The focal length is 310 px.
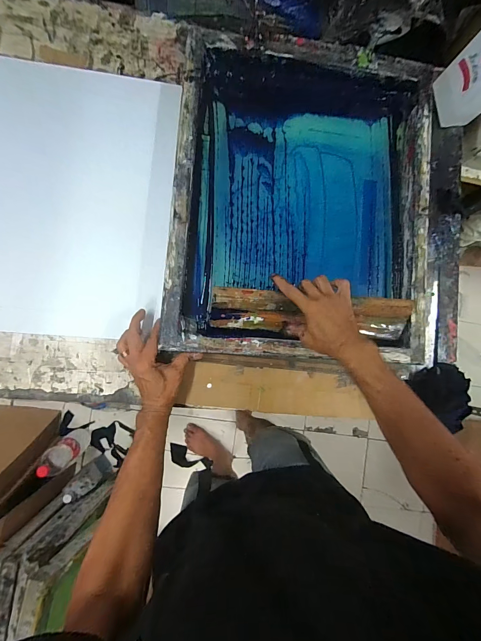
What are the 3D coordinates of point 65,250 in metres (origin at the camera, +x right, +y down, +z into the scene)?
(-0.315, -0.126, 0.554)

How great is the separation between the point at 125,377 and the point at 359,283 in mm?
450

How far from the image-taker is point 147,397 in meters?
0.466

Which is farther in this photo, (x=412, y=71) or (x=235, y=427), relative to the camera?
(x=235, y=427)

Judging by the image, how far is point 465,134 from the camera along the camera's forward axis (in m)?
0.646

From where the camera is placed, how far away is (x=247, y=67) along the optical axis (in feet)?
1.786

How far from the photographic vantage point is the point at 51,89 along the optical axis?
53.4 centimetres

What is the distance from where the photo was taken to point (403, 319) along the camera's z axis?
1.727 feet

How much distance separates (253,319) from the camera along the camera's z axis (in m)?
0.511

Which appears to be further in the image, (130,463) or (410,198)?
(410,198)

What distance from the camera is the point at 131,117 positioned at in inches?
21.59

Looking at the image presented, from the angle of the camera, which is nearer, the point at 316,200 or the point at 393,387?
the point at 393,387

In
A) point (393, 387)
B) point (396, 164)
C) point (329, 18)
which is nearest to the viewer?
point (393, 387)

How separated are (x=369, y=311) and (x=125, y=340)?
397 mm

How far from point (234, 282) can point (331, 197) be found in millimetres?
243

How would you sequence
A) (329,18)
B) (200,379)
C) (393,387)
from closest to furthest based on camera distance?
1. (393,387)
2. (200,379)
3. (329,18)

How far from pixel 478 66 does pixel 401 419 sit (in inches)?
23.64

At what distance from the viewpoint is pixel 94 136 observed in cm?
54.6

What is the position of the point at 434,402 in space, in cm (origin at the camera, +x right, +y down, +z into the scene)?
(35.5, 15.1, 56.5)

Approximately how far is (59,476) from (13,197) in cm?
99.6

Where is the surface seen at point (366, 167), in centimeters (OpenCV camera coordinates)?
(23.7, -28.8, 58.0)

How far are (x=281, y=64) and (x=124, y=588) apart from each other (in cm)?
80.3

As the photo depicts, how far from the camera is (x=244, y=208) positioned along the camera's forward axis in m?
0.556
